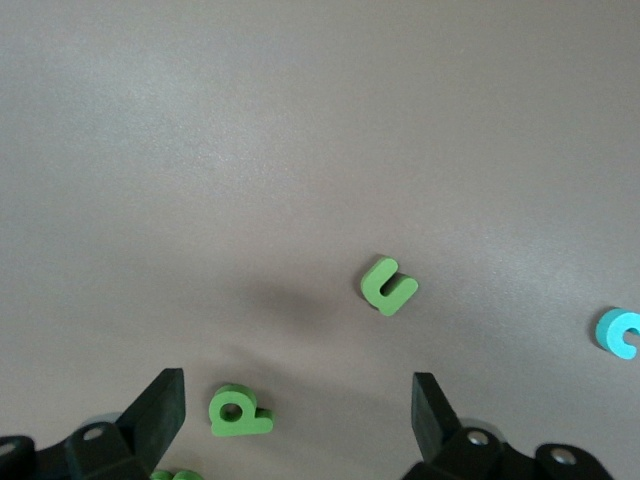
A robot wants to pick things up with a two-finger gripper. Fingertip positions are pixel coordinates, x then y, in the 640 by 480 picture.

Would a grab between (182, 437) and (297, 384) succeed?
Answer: Yes

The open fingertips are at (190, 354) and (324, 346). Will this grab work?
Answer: No

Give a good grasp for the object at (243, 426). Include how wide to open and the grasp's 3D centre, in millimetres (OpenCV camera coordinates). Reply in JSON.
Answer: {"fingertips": [[234, 465], [246, 349]], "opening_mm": 66, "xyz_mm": [-44, 88, 206]}

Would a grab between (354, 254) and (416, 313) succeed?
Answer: Yes

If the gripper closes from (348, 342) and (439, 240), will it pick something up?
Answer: Yes

